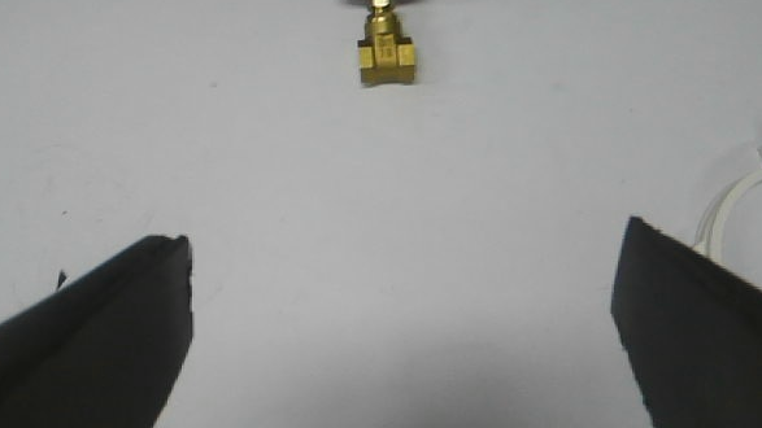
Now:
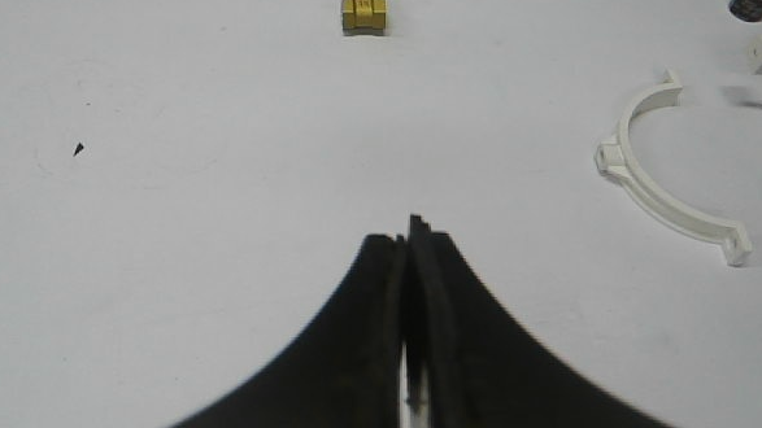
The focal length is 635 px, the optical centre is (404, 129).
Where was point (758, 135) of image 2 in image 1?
out of view
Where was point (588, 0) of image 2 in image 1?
[679, 6]
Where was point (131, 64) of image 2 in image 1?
[107, 149]
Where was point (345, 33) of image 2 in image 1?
[365, 84]
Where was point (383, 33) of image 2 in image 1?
[412, 80]
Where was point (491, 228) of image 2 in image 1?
[545, 378]
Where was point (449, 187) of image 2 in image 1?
[495, 318]
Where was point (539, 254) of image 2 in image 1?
[601, 414]
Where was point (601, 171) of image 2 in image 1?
hidden
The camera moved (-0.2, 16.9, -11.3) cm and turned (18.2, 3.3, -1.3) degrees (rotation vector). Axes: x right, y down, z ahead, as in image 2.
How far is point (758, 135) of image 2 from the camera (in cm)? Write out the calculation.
In image 1: out of view, so can't triangulate
Depth by eye ~ 46.0 cm
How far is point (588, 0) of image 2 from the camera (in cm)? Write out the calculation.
In image 1: (679, 6)
Lens distortion: small
With the camera's turn undone = (679, 6) rotated by (-18.2, -3.3, 1.3) degrees = (635, 216)
Disparity in y = 216 - 0 = 216 px
Pixels from centre = 216 - 129 = 87 px
Depth = (focal length * move down - pixels from centre * move ahead) / disparity = (635 * 16.9 - 87 * (-11.3)) / 216 = (10731.5 - (-983.1)) / 216 = 11714.6 / 216 = 54.2 cm
